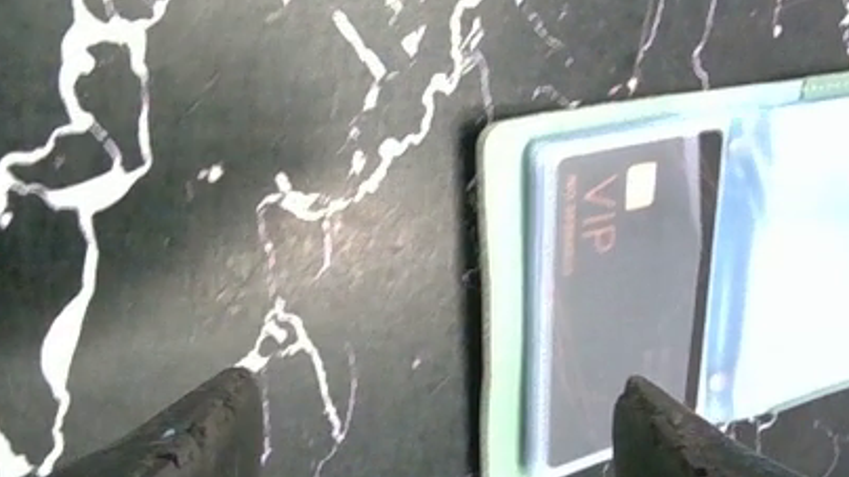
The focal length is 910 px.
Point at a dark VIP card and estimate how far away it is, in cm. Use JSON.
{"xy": [633, 190], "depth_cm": 22.8}
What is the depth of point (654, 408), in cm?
12.2
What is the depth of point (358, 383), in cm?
22.3
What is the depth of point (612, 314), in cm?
23.6
